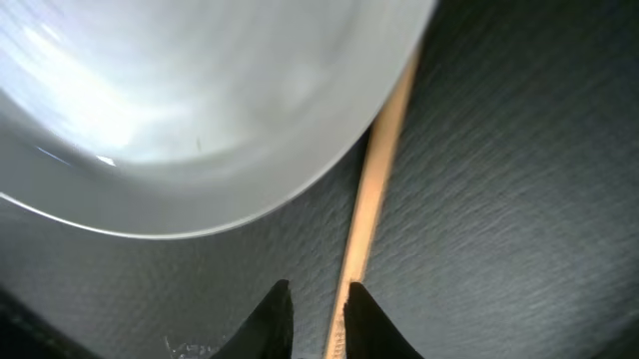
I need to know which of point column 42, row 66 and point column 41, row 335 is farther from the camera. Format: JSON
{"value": "point column 41, row 335"}

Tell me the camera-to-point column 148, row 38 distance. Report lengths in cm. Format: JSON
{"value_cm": 11}

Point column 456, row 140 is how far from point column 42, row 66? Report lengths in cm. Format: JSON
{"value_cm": 15}

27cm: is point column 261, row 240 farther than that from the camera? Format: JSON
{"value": false}

